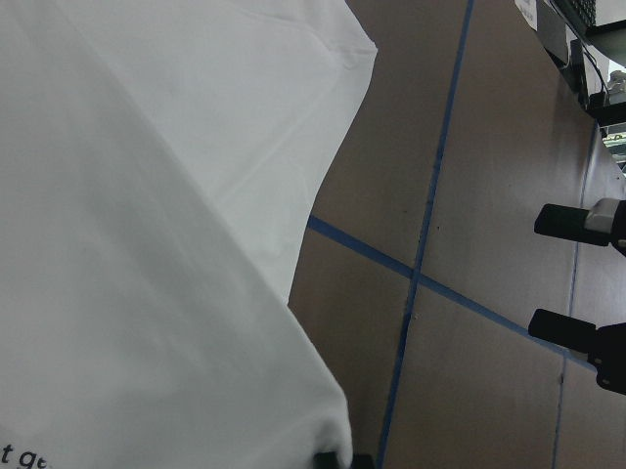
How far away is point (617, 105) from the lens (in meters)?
0.884

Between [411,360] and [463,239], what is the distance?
0.484 ft

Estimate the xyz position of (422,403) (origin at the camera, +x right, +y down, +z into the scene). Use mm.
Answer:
(102, 157, 429)

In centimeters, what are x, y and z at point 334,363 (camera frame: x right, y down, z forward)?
(1.6, 9.8, 35.3)

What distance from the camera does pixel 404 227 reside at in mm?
419

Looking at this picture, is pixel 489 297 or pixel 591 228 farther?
pixel 489 297

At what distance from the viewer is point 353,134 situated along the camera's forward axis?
37.5 cm

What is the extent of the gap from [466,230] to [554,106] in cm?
32.3

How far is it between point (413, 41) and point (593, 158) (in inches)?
20.89

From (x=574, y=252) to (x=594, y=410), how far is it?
11.11 inches

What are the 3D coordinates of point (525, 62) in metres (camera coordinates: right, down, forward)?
(0.285, -0.235, 0.609)

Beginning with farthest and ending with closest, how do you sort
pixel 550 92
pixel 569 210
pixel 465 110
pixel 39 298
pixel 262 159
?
1. pixel 550 92
2. pixel 465 110
3. pixel 262 159
4. pixel 569 210
5. pixel 39 298

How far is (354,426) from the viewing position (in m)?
0.366

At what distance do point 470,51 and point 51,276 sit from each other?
1.568ft

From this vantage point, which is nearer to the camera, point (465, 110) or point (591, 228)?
point (591, 228)

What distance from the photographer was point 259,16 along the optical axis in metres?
0.310

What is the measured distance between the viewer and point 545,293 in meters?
0.633

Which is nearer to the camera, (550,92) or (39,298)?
(39,298)

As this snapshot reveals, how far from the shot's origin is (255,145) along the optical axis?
30.2 centimetres

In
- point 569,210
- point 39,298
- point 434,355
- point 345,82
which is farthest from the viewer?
point 434,355

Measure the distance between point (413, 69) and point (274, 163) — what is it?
0.205 m

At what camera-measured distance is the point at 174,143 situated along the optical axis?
0.865 ft

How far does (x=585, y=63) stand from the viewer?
995 millimetres
